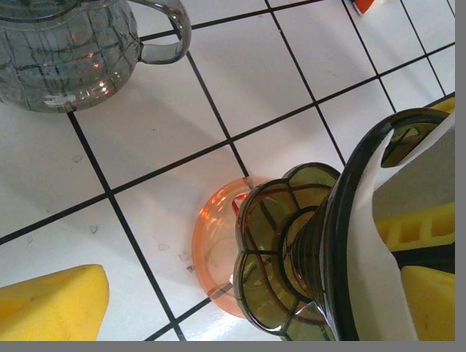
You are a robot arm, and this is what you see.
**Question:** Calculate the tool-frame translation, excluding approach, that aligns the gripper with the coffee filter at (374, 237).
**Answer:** 0.030 meters right / 0.022 meters up

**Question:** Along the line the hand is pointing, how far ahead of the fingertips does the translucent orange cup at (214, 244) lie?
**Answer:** 0.112 meters

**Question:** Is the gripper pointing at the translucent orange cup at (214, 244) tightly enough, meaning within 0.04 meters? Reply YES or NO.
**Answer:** NO

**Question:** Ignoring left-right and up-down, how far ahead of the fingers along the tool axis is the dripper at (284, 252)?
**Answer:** 0.052 meters

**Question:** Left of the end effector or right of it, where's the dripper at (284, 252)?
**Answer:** right

